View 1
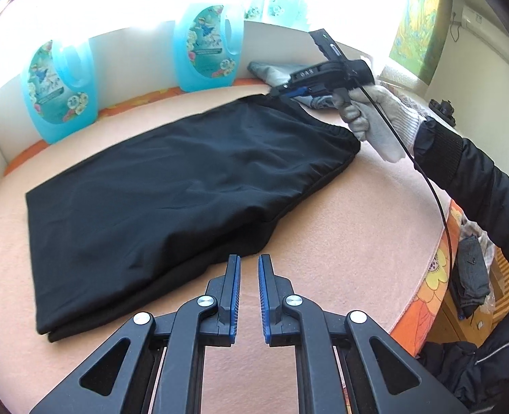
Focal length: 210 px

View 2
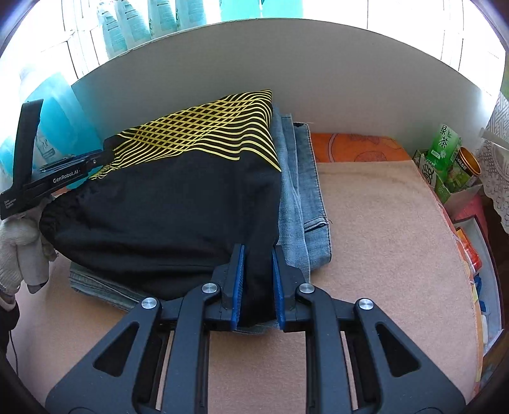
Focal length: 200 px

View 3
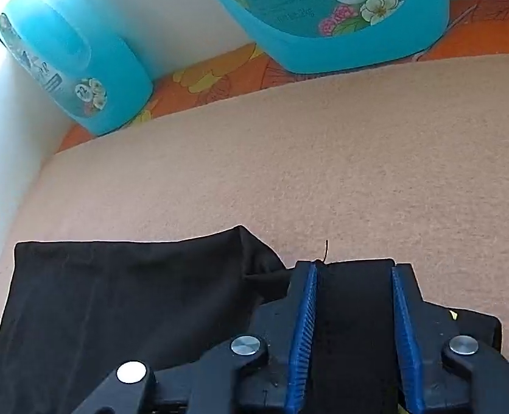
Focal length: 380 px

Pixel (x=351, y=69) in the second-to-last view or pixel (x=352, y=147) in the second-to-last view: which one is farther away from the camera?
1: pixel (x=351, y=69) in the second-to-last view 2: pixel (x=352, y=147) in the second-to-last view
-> 2
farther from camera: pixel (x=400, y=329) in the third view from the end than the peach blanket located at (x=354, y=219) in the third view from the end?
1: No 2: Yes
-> 1
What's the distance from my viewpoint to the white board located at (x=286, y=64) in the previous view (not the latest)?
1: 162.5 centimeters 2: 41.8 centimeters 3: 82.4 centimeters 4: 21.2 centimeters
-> 4
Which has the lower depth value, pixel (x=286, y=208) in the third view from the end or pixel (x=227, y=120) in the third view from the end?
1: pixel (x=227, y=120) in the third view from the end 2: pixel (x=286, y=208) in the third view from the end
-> 2
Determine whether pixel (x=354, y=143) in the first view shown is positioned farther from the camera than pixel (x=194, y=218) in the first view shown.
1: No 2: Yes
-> 2
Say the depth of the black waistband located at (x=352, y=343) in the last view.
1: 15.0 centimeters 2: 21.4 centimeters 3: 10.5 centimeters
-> 3
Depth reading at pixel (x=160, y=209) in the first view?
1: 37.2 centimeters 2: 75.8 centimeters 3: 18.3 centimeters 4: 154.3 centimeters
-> 3
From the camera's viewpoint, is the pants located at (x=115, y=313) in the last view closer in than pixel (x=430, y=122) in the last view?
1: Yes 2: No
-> 2
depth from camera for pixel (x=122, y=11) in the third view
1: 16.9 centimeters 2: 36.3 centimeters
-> 2
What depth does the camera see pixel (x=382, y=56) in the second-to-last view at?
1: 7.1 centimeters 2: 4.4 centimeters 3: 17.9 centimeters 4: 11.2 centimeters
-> 3
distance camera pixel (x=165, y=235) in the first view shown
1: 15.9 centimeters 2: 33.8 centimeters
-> 1
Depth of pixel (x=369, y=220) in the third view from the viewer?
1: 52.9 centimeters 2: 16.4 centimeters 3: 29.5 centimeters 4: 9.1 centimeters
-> 2
